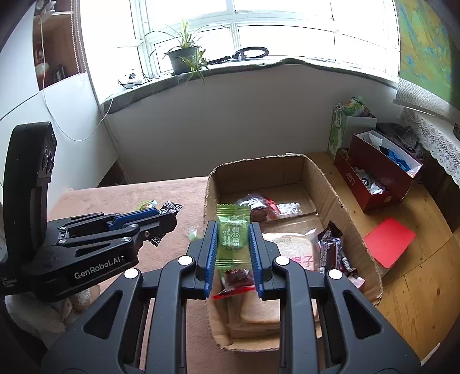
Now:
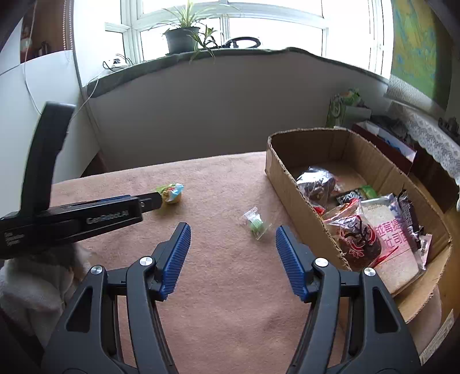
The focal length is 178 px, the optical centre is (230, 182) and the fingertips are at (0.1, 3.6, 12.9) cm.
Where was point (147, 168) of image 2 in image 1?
[141, 185]
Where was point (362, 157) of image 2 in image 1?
[314, 184]
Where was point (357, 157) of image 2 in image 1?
[310, 183]
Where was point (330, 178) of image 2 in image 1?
[259, 207]
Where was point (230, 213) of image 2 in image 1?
[182, 226]
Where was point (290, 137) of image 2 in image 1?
[235, 167]
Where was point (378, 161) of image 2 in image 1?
[324, 189]
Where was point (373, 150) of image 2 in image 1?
[321, 178]
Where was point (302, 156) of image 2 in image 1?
[251, 182]
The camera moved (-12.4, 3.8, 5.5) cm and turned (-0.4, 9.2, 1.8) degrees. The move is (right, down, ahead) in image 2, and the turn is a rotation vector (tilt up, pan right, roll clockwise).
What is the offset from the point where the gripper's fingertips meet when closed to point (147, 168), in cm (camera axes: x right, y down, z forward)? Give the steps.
In image 1: (141, 185)
Lens distortion: too large to triangulate
Depth by eye: about 29.5 cm
Right of the camera: about -15.1 cm
Down from the camera: about -2.4 cm
From the fingertips = (right, down, depth) - fingertips = (-15.1, -2.4, 29.5) - (0.1, 3.6, 12.9) = (-15.2, -6.0, 16.6) cm
Between the fingers? no
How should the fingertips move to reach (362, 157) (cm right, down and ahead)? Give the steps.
In image 1: (314, 184)
Lens distortion: too large to triangulate
Depth by eye: about 22.8 cm
Right of the camera: about 21.5 cm
Down from the camera: about -3.9 cm
From the fingertips = (right, down, depth) - fingertips = (21.5, -3.9, 22.8) - (0.1, 3.6, 12.9) = (21.4, -7.5, 9.9) cm
Between the fingers? no
